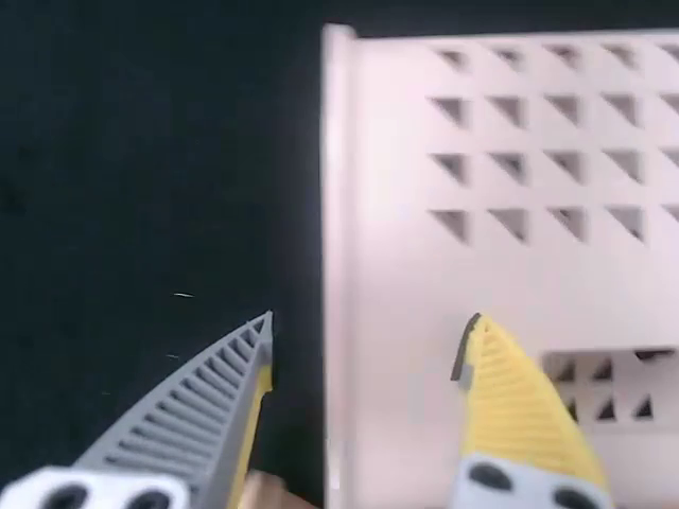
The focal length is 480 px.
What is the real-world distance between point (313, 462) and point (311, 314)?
0.055 m

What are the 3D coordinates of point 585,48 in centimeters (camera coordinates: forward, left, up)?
(18.8, -10.0, 7.8)

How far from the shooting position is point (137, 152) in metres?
0.185

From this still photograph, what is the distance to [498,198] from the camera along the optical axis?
0.179 meters

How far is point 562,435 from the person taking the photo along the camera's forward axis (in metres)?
0.086

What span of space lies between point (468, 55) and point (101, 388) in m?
0.190

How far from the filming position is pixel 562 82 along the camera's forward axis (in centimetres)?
18.8

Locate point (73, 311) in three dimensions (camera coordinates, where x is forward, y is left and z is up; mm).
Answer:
(183, 96, -24)

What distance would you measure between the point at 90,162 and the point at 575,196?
18.2cm

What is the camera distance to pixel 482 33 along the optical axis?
0.188 meters

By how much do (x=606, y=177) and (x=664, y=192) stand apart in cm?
2.1

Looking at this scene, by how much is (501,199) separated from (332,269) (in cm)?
6.8

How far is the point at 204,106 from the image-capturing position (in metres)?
0.185

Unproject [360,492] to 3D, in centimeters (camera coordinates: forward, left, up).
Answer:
(17.4, -1.2, -8.8)

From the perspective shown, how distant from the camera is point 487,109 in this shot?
0.611 ft

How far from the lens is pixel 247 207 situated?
0.184m

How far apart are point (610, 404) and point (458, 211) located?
0.284ft

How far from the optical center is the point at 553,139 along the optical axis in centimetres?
18.3
